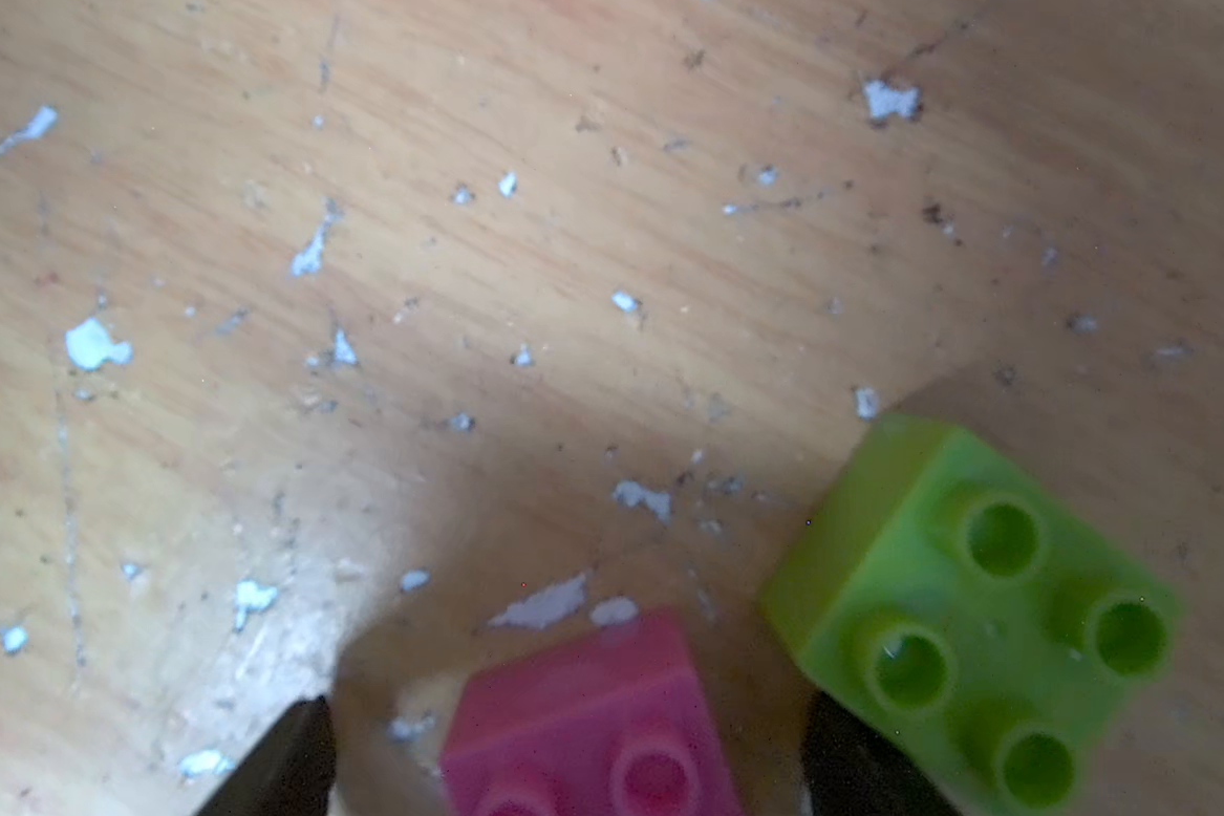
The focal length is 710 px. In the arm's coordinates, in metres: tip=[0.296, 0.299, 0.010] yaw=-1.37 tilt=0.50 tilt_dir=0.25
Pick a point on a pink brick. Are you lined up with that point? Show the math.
Pink brick: pixel (604, 800)
Spot straight below the gripper: (549, 735)
Gap right in the image: about 0.006 m
Gap up in the image: about 0.001 m
Image right, in the arm's axes = (cos(yaw), sin(yaw)) = (cos(-1.37), sin(-1.37)) = (0.199, -0.980)
Image up, in the arm's axes = (-sin(yaw), cos(yaw)) = (0.980, 0.199)
Move = gap right * image right + gap up * image up = 0.006 * (0.199, -0.980) + 0.001 * (0.980, 0.199) = (0.002, -0.006) m
Target = tip + move = (0.296, 0.299) + (0.002, -0.006) = (0.298, 0.293) m
Length of the move = sqrt(0.002^2 + (-0.006)^2) = 0.006 m
Lined up (within 0.02 m)? 0.006 < 0.02, so yes
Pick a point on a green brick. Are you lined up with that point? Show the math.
Green brick: pixel (968, 614)
Spot straight below the gripper: (549, 735)
Gap right in the image: about 0.047 m
Gap up in the image: about 0.020 m
Image right, in the arm's axes = (cos(yaw), sin(yaw)) = (cos(-1.37), sin(-1.37)) = (0.199, -0.980)
Image up, in the arm's axes = (-sin(yaw), cos(yaw)) = (0.980, 0.199)
Move = gap right * image right + gap up * image up = 0.047 * (0.199, -0.980) + 0.020 * (0.980, 0.199) = (0.029, -0.042) m
Target = tip + move = (0.296, 0.299) + (0.029, -0.042) = (0.325, 0.257) m
Length of the move = sqrt(0.029^2 + (-0.042)^2) = 0.051 m
Lined up (within 0.02 m)? 0.051 >= 0.02, so no
